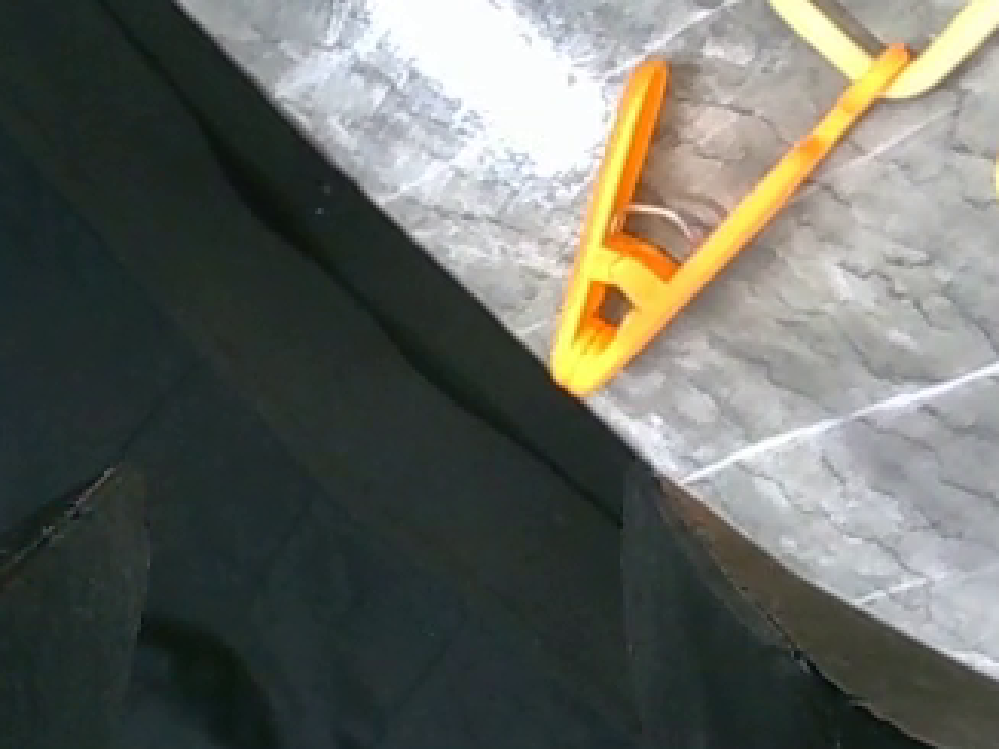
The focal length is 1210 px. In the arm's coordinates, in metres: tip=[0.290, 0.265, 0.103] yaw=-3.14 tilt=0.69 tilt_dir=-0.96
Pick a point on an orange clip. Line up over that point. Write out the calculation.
Orange clip: at (624, 264)
Spot straight below the gripper: (583, 323)
Error right in the image ≈ 0.008 m
Error up in the image ≈ 0.012 m
Image right, in the arm's axes = (cos(yaw), sin(yaw)) = (cos(-3.14), sin(-3.14)) = (-1.000, -0.002)
Image up, in the arm's axes = (-sin(yaw), cos(yaw)) = (0.002, -1.000)
Move = error right · image right + error up · image up = 0.008 · (-1.000, -0.002) + 0.012 · (0.002, -1.000) = (-0.008, -0.012) m
Target = tip + move = (0.290, 0.265) + (-0.008, -0.012) = (0.282, 0.253) m
Distance to move = √((-0.008)² + (-0.012)²) = 0.014 m
Lined up already (within 0.02 m)? 0.014 < 0.02, so yes
